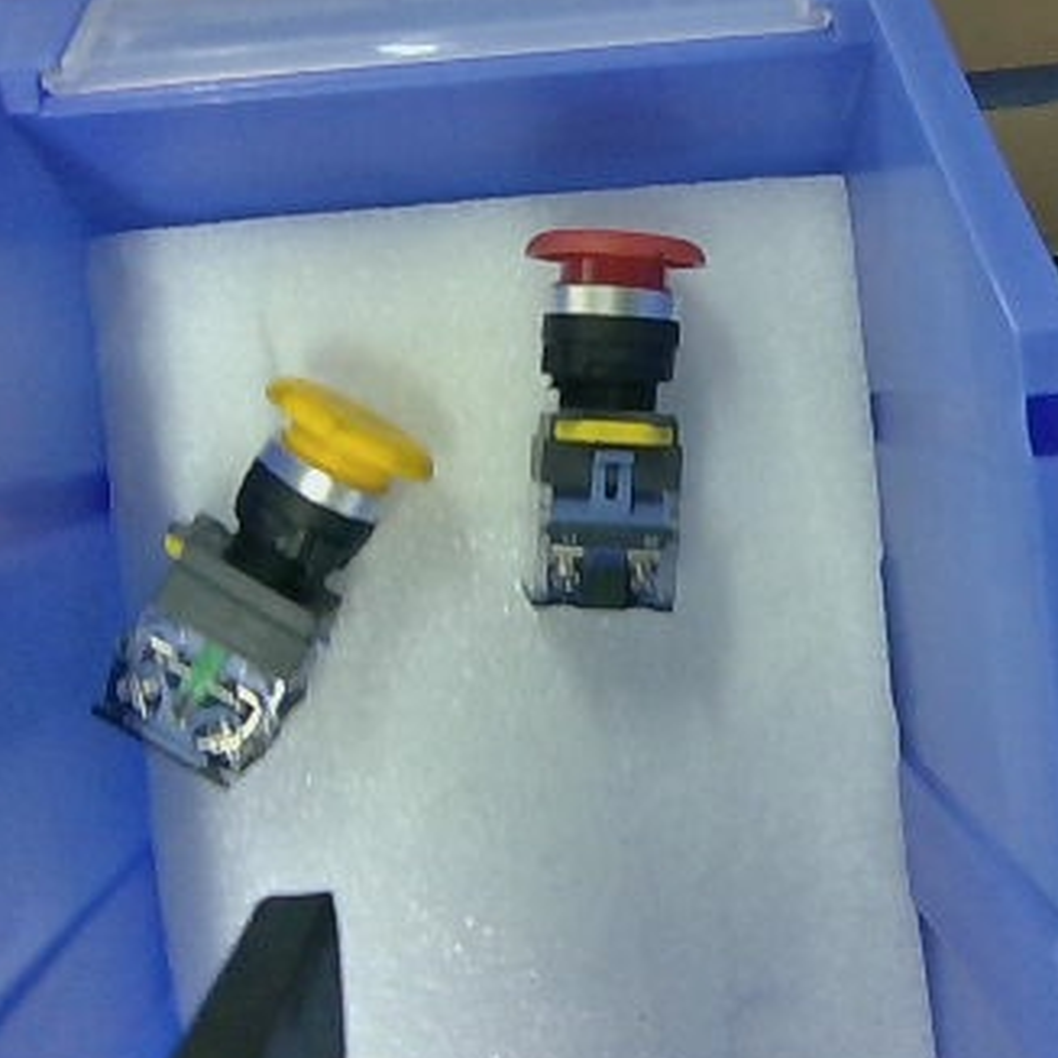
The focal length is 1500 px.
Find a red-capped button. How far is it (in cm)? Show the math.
Pixel: (600, 257)
Endpoints: (528, 252), (702, 265)
Size in the image = √((702 − 528)² + (265 − 252)²) = 174 px
Real size ≈ 3.7 cm
Distance = focal length × real size / size in the image = 1500 × 3.7 / 174 = 31.9 cm
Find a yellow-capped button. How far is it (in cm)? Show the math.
Pixel: (347, 441)
Endpoints: (269, 398), (419, 481)
Size in the image = √((419 − 269)² + (481 − 398)²) = 171 px
Real size ≈ 3.5 cm
Distance = focal length × real size / size in the image = 1500 × 3.5 / 171 = 30.7 cm
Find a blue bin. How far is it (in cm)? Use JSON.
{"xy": [1, 978], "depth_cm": 26.1}
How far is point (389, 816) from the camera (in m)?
0.325
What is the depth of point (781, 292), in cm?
33.9
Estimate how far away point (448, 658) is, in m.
0.328
